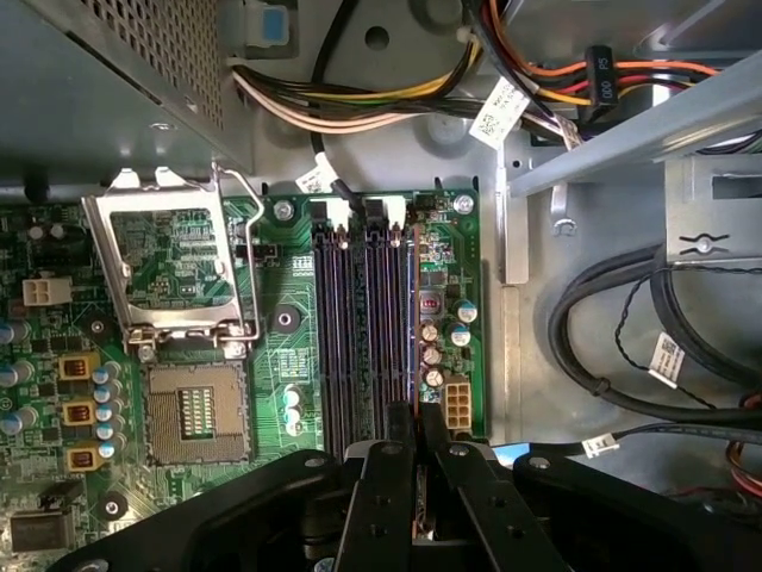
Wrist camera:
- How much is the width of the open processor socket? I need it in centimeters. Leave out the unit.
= 3.9
